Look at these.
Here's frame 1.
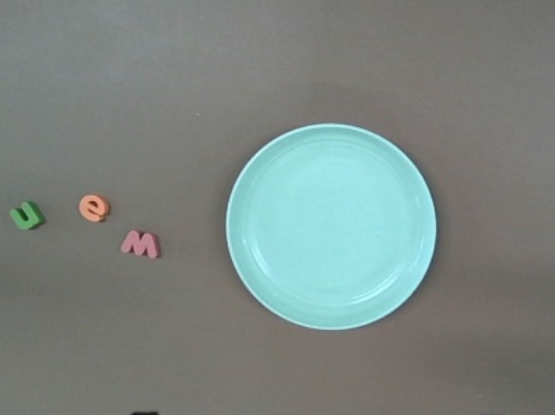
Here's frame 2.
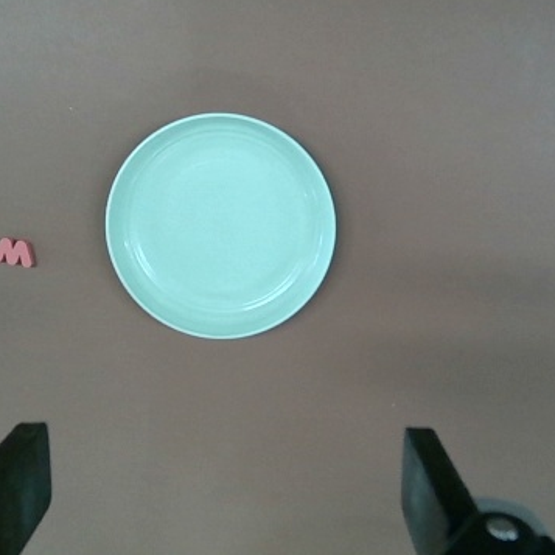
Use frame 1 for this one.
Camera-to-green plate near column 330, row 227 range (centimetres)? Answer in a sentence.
I'd say 53.3cm.
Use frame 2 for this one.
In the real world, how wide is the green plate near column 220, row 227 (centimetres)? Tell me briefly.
20.1cm wide.
